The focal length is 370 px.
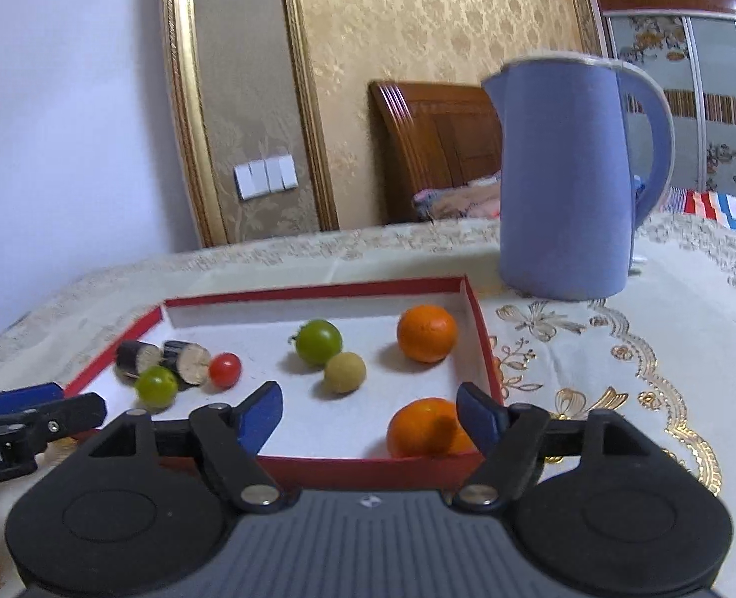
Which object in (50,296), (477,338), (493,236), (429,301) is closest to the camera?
(477,338)

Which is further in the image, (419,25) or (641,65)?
(641,65)

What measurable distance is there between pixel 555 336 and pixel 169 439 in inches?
10.90

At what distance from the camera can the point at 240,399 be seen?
0.258 metres

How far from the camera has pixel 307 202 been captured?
108.0cm

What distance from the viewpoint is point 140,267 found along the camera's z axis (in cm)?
67.6

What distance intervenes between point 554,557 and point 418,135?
4.209 feet

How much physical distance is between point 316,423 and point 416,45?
1.446 meters

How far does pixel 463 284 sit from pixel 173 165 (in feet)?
3.067

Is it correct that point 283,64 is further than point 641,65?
No

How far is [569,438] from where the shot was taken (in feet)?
0.269

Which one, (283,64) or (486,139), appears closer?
(283,64)

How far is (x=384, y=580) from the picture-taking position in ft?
0.129

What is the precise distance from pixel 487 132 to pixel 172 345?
4.811 ft

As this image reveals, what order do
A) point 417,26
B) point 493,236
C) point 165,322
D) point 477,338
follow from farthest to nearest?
1. point 417,26
2. point 493,236
3. point 165,322
4. point 477,338

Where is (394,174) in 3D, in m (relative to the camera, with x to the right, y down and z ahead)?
(0.091, -0.421, 1.209)

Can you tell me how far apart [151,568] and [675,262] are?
0.529 meters

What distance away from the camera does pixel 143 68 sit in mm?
753

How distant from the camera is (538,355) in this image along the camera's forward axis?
0.839ft

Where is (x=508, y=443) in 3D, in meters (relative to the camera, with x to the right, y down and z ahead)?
(0.031, 0.032, 0.074)

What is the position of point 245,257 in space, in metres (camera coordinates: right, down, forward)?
(-0.203, -0.068, 0.590)

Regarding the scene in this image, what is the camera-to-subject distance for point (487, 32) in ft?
4.501

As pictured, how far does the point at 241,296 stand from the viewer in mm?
356
